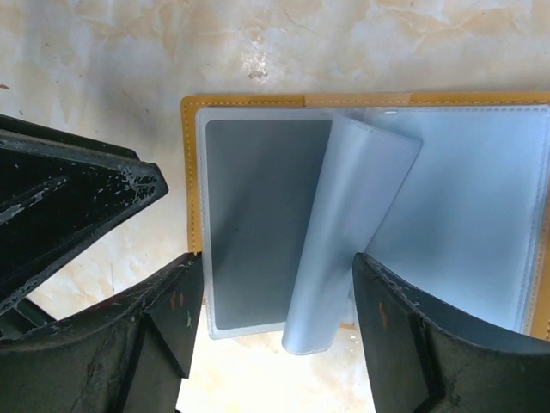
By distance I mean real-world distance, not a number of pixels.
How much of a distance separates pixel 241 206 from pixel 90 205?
0.05 meters

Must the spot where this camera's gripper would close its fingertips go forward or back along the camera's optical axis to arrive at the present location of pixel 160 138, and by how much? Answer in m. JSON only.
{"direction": "forward", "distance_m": 0.038}

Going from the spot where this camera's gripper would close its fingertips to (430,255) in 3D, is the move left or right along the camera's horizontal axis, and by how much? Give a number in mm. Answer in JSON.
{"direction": "right", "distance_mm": 58}

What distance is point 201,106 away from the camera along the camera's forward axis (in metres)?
0.17

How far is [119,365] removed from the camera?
7.4 cm

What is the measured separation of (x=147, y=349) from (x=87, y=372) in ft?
0.09

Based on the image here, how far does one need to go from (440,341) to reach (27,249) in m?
0.13

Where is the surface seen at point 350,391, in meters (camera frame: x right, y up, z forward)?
(0.037, -0.091, 0.181)

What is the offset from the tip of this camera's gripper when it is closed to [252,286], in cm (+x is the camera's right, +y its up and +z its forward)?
(-1.0, -1.1, 0.4)

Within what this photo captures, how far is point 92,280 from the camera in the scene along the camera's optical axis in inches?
9.11

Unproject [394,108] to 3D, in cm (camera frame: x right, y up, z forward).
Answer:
(4.5, 3.7, 14.0)

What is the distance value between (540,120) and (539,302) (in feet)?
0.22

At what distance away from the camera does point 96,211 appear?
0.14 metres

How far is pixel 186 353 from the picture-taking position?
0.12 m

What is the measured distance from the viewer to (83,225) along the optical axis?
13.5 cm

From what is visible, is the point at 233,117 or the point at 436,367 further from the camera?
the point at 233,117

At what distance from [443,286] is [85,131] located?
0.19m

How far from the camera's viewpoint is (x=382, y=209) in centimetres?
13.5

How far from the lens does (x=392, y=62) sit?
0.14 meters

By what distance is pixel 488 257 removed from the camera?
129 millimetres

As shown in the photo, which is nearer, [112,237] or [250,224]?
[250,224]

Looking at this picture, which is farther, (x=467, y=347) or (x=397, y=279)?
(x=397, y=279)

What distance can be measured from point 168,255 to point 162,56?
0.10m

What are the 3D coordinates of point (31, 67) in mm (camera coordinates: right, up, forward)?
(-135, 77, 208)

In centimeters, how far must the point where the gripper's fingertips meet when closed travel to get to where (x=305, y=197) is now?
2.8

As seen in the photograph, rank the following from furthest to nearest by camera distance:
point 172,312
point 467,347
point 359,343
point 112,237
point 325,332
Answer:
point 112,237
point 359,343
point 325,332
point 172,312
point 467,347

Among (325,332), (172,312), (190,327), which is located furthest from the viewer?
(325,332)
